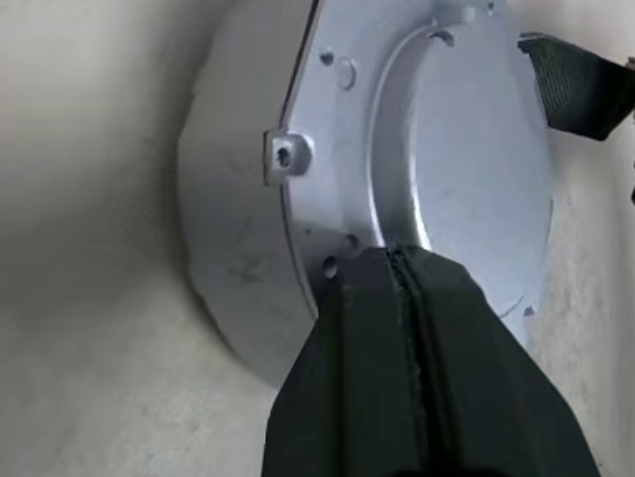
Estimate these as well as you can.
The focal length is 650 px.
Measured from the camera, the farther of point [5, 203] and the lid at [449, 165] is the lid at [449, 165].
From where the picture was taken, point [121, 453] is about 10.9 centimetres away.
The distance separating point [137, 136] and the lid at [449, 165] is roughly 5.7 centimetres.
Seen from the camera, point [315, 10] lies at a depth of 10.2 centimetres.
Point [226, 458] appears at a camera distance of 12.6 centimetres.
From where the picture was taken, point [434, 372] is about 6.7 centimetres away.
